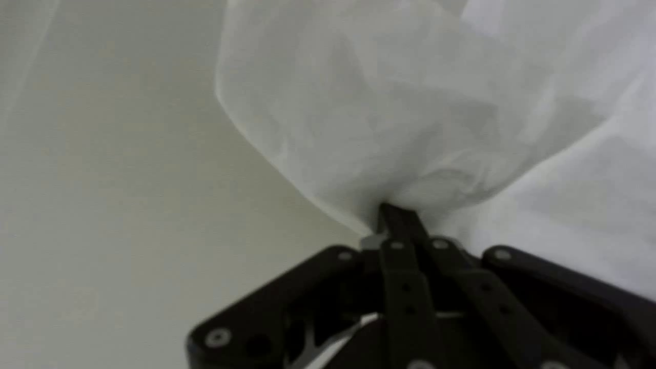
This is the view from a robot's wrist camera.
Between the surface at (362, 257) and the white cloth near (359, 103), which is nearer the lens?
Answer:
surface at (362, 257)
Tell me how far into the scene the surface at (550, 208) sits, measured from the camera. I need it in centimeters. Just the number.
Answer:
17.8
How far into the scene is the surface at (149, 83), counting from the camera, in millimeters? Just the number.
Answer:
167
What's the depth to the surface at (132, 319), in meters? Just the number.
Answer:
0.215
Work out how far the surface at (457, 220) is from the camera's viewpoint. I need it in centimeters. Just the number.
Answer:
17.9
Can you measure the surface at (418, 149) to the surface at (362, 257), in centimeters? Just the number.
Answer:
6.7
